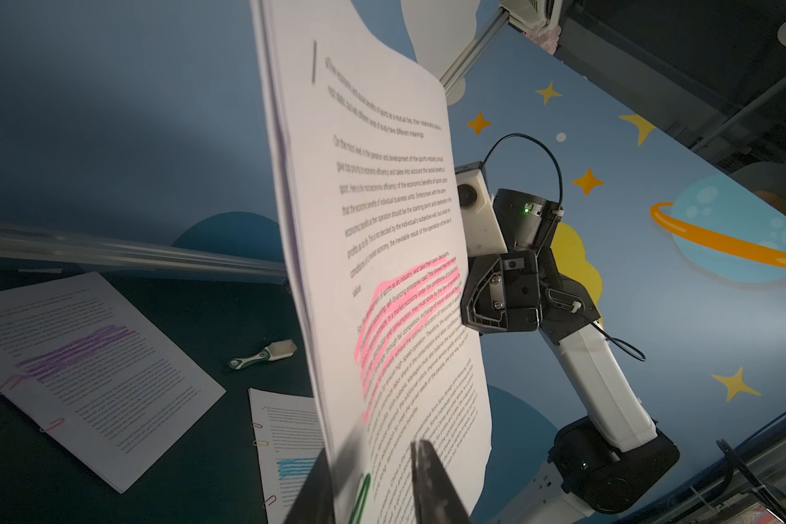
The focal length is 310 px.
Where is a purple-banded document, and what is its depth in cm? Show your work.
Pixel: (83, 370)
Edge pixels: (26, 414), (126, 299)
Span in the image = sqrt((126 - 26)**2 + (414 - 299)**2) = 152 px
True span ~ 20.7 cm
Depth = focal length * true span / span in the image = 310 * 20.7 / 152 = 42.2 cm
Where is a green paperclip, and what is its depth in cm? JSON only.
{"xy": [360, 495], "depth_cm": 10.1}
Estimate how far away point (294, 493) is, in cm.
50.5
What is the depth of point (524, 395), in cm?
75.4
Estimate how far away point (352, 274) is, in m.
0.10
